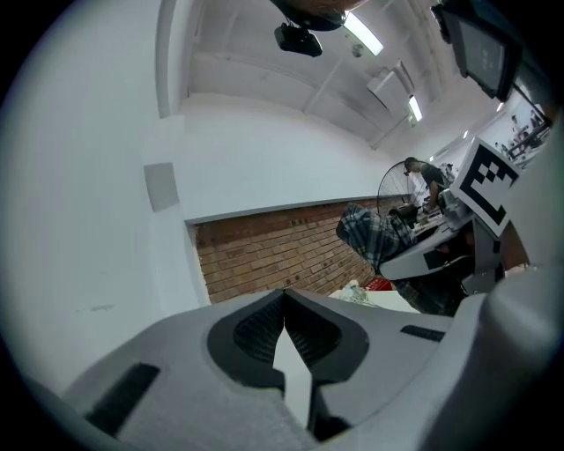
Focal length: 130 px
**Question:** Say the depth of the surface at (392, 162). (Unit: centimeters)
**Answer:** 341.5

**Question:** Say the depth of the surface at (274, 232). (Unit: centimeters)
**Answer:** 99.1

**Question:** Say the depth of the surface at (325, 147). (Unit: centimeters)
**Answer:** 156.0

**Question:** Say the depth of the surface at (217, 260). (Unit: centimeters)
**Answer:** 76.1

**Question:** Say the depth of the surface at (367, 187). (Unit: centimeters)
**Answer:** 167.8

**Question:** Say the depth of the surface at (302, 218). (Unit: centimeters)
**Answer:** 114.5

